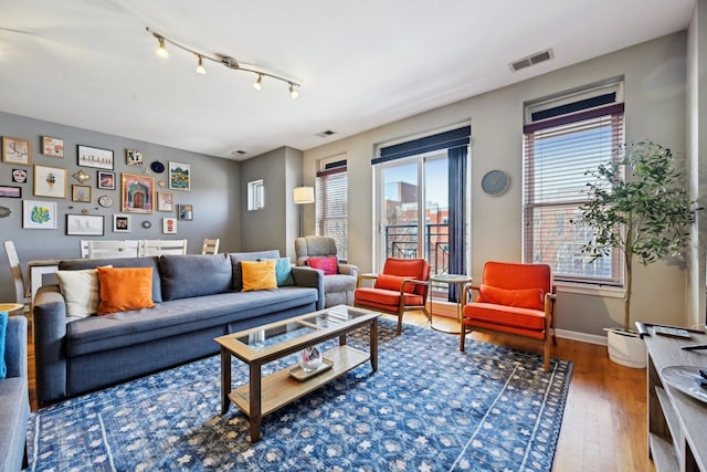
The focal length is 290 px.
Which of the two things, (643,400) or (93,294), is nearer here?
(643,400)

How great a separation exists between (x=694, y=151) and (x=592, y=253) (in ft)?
3.58

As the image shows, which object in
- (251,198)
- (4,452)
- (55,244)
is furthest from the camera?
(251,198)

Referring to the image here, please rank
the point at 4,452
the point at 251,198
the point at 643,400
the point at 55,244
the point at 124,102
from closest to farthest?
the point at 4,452
the point at 643,400
the point at 124,102
the point at 55,244
the point at 251,198

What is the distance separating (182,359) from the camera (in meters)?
2.35

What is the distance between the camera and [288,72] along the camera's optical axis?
121 inches

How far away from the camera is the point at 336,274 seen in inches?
172

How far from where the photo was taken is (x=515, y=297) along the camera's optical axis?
2.72 m

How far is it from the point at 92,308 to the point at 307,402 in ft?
6.20

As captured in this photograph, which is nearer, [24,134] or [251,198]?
[24,134]

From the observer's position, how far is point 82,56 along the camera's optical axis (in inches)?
108

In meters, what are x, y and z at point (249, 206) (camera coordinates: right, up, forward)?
(-2.31, 0.66, 6.41)

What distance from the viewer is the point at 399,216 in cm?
450

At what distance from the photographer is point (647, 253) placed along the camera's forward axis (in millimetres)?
2328

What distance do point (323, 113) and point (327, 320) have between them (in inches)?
118

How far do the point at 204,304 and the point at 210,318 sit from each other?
207 mm

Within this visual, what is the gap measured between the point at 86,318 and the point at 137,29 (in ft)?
7.70

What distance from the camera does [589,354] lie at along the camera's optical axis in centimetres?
261

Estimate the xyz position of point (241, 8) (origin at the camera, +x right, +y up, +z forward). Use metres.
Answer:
(-0.85, 1.72, 2.20)

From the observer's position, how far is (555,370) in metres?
2.28

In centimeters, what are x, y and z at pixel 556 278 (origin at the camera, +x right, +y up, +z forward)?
(218, -45, 312)

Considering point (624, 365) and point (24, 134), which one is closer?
point (624, 365)

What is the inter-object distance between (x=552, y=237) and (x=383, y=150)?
105 inches
